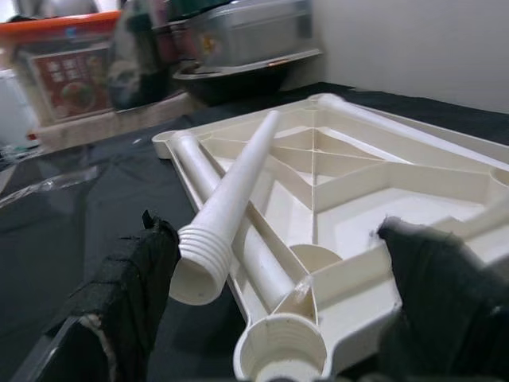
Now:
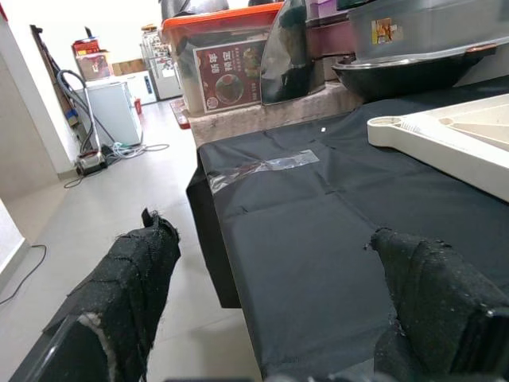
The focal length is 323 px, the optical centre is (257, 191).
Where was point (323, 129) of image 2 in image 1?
[136, 141]
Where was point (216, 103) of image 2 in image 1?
[66, 112]
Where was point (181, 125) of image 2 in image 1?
[28, 136]
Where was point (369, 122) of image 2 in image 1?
[154, 138]
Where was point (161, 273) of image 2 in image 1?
on the gripper
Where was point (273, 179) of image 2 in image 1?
[46, 198]
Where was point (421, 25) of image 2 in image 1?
[229, 42]
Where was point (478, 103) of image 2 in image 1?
[249, 117]
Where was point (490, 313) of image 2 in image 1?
on the gripper
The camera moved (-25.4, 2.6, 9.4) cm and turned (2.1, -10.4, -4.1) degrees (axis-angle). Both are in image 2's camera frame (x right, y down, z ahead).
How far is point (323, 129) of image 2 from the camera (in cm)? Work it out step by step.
Match in image 1: (136, 141)
Lens distortion: small
Corrected for the turn = (136, 141) rotated by (-2.1, 10.4, 4.1) degrees = (203, 149)
Parallax in x = 203 - 323 = -120 px
Pixels from centre = 203 - 257 = -54 px
Depth = (focal length * move right - pixels from centre * move ahead) / parallax = (323 * (-25.4) - (-54) * 9.4) / (-120) = (-8204.2 - (-507.6)) / (-120) = -7696.6 / (-120) = 64.1 cm
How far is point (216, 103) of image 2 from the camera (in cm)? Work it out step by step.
Match in image 1: (66, 112)
Lens distortion: small
Corrected for the turn = (66, 112) rotated by (-2.1, 10.4, 4.1) degrees = (144, 120)
Parallax in x = 144 - 216 = -72 px
Pixels from centre = 144 - 257 = -113 px
Depth = (focal length * move right - pixels from centre * move ahead) / parallax = (323 * (-25.4) - (-113) * 9.4) / (-72) = (-8204.2 - (-1062.2)) / (-72) = -7142 / (-72) = 99.2 cm
